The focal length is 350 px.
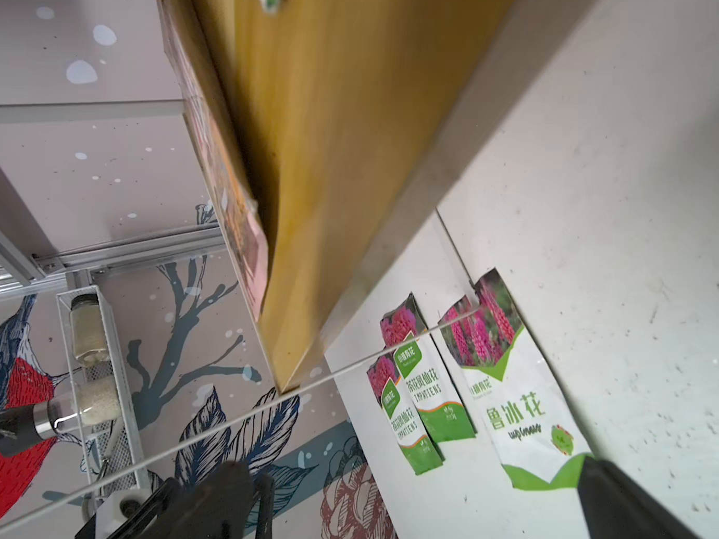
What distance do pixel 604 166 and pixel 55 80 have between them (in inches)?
25.51

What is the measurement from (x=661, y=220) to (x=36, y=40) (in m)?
0.658

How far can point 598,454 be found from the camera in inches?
8.10

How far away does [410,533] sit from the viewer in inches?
21.28

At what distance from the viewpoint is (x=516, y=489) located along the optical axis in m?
0.289

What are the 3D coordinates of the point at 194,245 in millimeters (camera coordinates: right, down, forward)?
(-346, -47, 821)

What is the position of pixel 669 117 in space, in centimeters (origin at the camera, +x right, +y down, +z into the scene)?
(13.7, -6.3, 13.7)

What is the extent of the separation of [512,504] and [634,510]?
0.293 m

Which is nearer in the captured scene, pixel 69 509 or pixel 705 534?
pixel 705 534

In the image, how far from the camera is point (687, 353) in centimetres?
14.8

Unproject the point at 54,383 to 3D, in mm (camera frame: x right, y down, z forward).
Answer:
(-507, 182, 681)

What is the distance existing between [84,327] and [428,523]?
60.0 centimetres

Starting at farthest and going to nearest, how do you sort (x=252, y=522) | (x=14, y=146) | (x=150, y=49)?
(x=14, y=146)
(x=150, y=49)
(x=252, y=522)

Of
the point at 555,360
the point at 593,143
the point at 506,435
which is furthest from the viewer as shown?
the point at 506,435

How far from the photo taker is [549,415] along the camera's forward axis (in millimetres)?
230

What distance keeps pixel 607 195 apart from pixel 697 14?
74mm

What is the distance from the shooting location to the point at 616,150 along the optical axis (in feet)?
0.519

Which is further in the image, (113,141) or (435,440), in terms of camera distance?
(113,141)

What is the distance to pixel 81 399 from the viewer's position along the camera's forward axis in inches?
22.77

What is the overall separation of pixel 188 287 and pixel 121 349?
16.6cm

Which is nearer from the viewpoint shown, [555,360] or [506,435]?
[555,360]

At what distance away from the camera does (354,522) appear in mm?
662

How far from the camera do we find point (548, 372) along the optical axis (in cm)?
22.4
